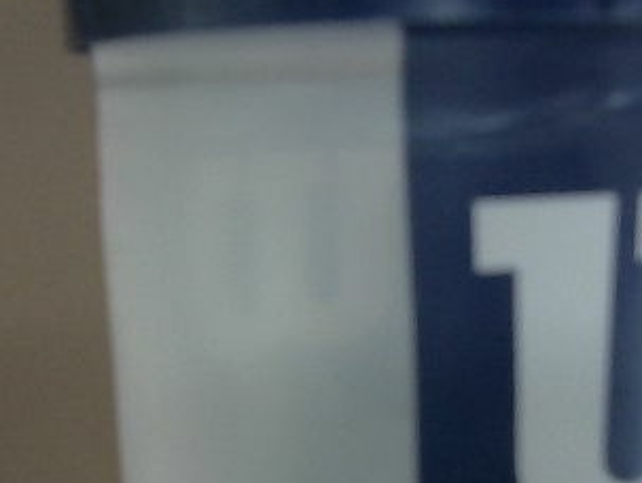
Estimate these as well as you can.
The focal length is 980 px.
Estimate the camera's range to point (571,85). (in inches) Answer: 3 in
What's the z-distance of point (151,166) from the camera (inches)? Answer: 4 in
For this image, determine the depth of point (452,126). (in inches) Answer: 3 in
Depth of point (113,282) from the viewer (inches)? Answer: 8 in
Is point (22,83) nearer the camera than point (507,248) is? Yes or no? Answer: no
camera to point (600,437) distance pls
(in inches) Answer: 4 in
